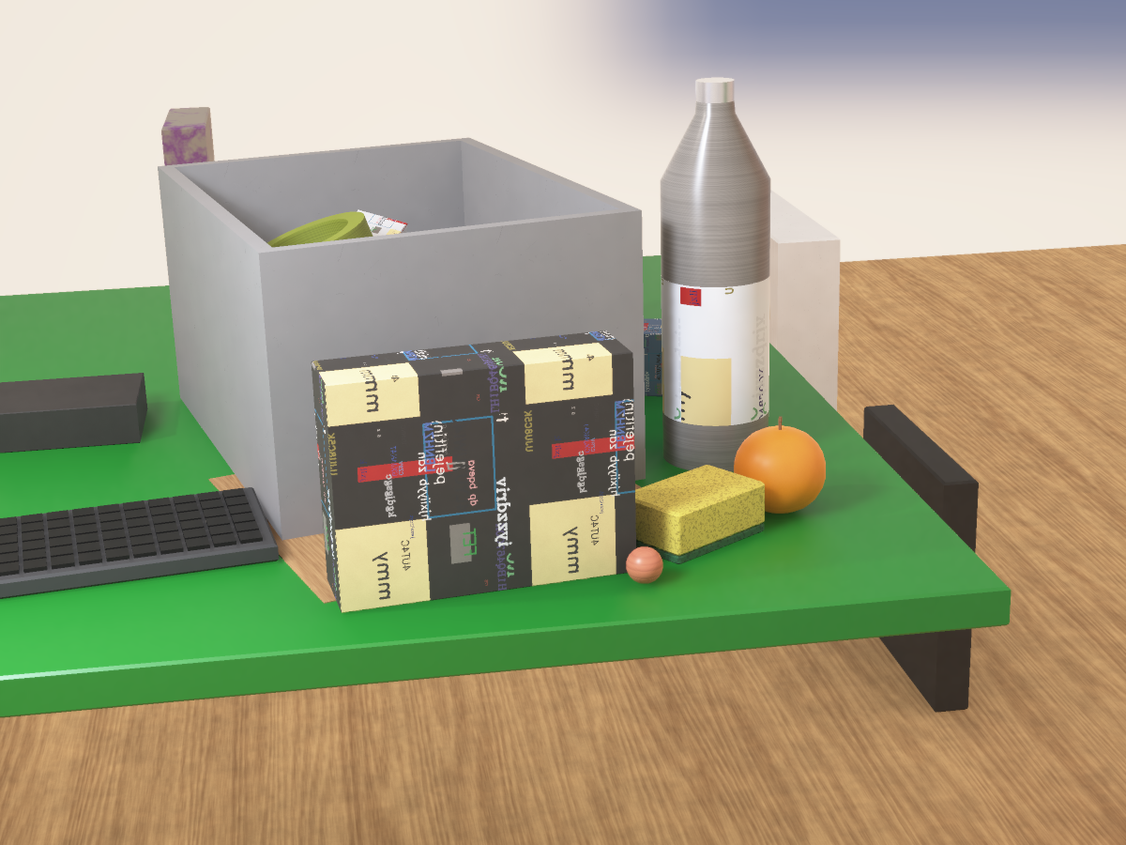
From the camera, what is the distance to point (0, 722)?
3.131 meters

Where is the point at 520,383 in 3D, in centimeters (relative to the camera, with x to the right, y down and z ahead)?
(-2.9, -2.6, 120.9)

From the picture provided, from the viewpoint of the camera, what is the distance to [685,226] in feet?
4.640

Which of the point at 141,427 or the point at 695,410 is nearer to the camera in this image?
the point at 695,410

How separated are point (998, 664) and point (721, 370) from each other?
1.971 meters

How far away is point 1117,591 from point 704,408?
7.598 ft

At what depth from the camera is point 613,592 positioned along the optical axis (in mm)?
1244

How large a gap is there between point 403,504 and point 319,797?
175.3 cm

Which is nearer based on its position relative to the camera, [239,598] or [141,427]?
[239,598]

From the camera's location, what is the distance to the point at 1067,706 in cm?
307.8

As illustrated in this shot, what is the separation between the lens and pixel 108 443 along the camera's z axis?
1578 millimetres

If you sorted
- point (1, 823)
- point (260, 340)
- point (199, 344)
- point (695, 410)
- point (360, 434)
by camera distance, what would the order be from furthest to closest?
1. point (1, 823)
2. point (199, 344)
3. point (695, 410)
4. point (260, 340)
5. point (360, 434)

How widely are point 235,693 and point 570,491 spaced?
26.3 centimetres

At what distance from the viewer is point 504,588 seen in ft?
4.103

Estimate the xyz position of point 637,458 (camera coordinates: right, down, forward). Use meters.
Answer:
(0.060, 0.029, 1.450)

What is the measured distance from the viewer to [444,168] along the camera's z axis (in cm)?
172.8

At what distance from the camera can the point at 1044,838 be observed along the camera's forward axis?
2682mm
